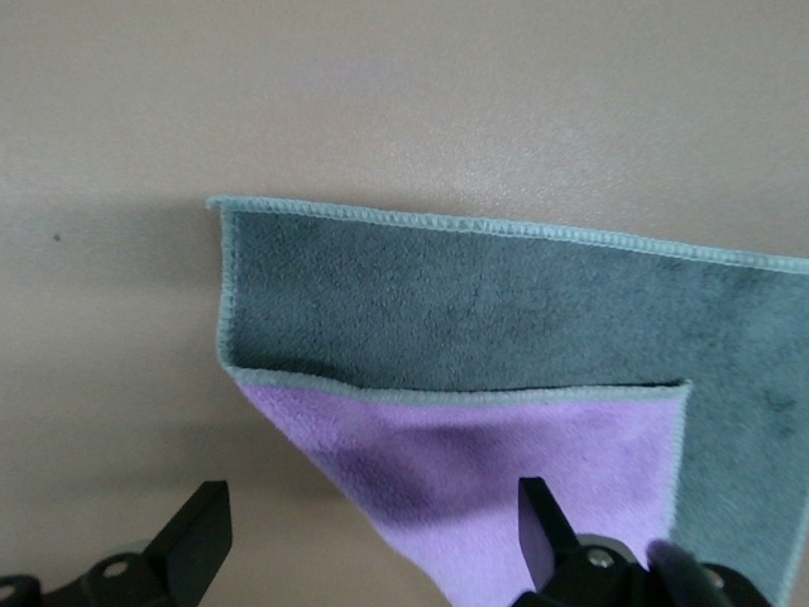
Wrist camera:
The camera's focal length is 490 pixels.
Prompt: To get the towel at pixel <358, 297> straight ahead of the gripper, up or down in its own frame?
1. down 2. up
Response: 2

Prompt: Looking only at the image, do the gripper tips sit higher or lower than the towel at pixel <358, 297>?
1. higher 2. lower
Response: 2

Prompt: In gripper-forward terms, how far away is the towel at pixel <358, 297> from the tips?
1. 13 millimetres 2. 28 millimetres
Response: 2

